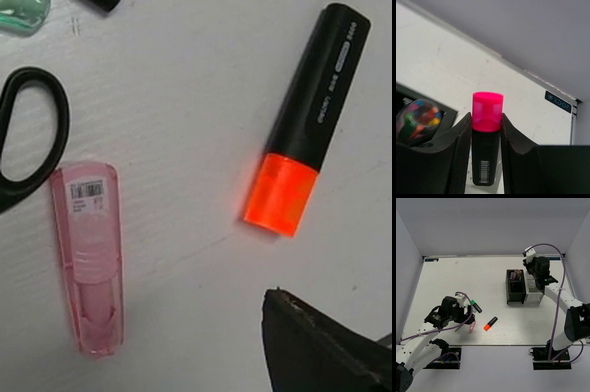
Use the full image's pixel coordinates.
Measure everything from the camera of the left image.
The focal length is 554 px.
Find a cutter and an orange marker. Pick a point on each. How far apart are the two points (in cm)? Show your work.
Cutter: at (90, 259), depth: about 22.5 cm
Orange marker: at (310, 114), depth: about 24.3 cm
Difference across the image: about 11.5 cm
Depth difference = 24.3 - 22.5 = 1.8 cm
Total distance = sqrt(difference across the image^2 + depth difference^2) = sqrt(11.5^2 + 1.8^2) = 11.6 cm
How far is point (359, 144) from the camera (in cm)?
27.2
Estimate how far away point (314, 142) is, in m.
0.24
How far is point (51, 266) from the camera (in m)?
0.23
